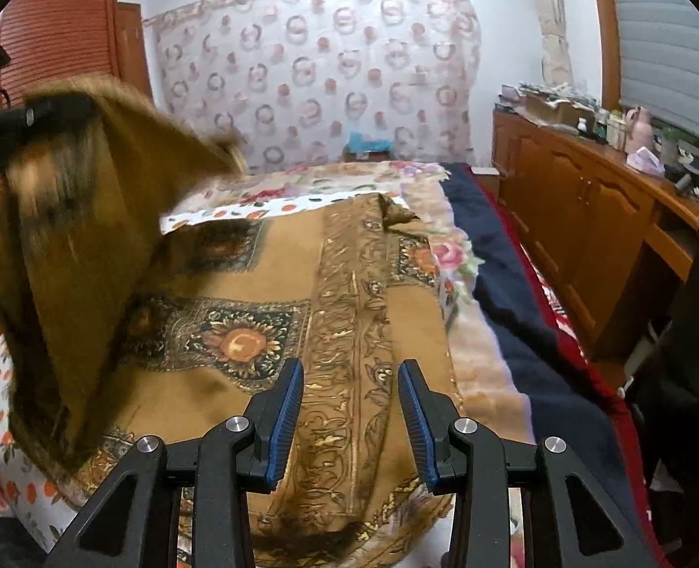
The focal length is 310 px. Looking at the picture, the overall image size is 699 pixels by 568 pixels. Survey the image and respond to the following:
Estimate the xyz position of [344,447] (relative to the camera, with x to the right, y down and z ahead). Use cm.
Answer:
(-0.2, 7.5, 12.8)

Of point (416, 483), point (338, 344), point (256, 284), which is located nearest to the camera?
point (416, 483)

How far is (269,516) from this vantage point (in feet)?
0.340

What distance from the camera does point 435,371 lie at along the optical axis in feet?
0.584

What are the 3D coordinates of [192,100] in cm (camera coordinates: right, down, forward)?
(-115.3, -135.8, 175.7)

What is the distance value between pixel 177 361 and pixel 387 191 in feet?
3.546

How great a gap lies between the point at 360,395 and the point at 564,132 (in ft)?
5.259

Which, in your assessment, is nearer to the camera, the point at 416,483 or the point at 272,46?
the point at 416,483

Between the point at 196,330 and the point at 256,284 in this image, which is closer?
the point at 196,330

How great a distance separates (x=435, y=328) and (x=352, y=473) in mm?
122

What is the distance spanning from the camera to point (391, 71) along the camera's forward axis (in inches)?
65.15

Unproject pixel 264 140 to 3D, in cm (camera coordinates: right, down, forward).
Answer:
(-60.4, -102.7, 198.0)

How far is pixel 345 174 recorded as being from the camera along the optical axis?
1.327 m

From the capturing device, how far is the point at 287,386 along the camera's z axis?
9.6cm

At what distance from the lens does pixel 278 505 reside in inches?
4.25

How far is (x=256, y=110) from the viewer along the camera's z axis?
6.048 feet

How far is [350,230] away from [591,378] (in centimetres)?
45.6

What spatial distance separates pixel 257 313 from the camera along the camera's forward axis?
0.772ft

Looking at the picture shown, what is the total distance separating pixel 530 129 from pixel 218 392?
180.6 cm

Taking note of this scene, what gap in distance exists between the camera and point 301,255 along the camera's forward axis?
28.7 centimetres

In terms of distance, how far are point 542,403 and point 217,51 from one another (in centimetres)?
247.6

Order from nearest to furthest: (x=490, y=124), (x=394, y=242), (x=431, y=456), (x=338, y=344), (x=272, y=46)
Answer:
(x=431, y=456) < (x=338, y=344) < (x=394, y=242) < (x=272, y=46) < (x=490, y=124)

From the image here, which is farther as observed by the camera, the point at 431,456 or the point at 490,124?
the point at 490,124
